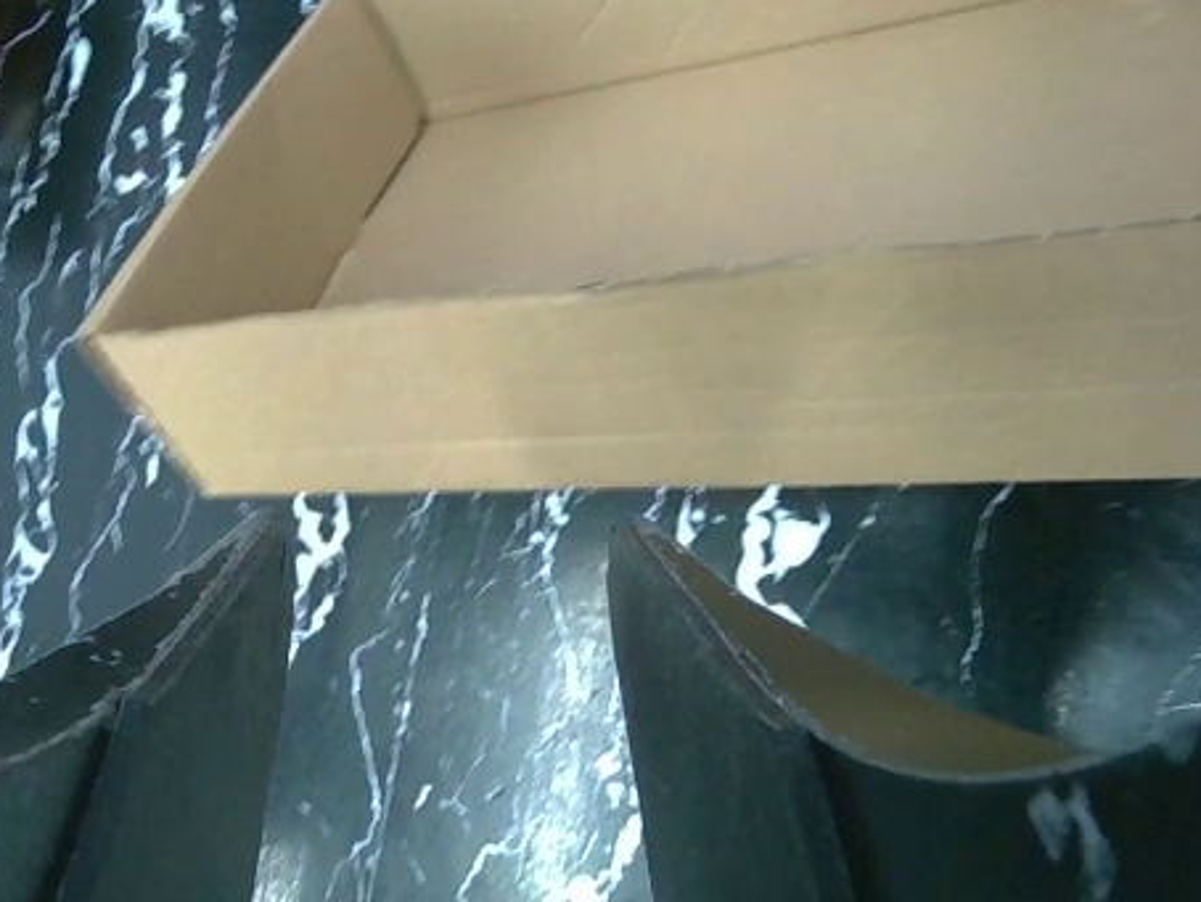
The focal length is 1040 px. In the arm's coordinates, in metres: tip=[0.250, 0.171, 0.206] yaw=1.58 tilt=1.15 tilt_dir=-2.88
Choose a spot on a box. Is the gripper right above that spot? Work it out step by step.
Box: pixel (805, 117)
Spot straight below the gripper: (765, 587)
Gap right in the picture ≈ 0.026 m
Gap up in the picture ≈ 0.139 m
Picture right, in the arm's axes = (cos(yaw), sin(yaw)) = (cos(1.58), sin(1.58)) = (-0.009, 1.000)
Picture up, in the arm's axes = (-sin(yaw), cos(yaw)) = (-1.000, -0.009)
Move = gap right × picture right + gap up × picture up = 0.026 × (-0.009, 1.000) + 0.139 × (-1.000, -0.009) = (-0.139, 0.025) m
New position = tip + move = (0.250, 0.171) + (-0.139, 0.025) = (0.111, 0.196) m
Length of the move = √((-0.139)² + 0.025²) = 0.141 m
Lined up (within 0.02 m)? 0.141 ≥ 0.02, so no
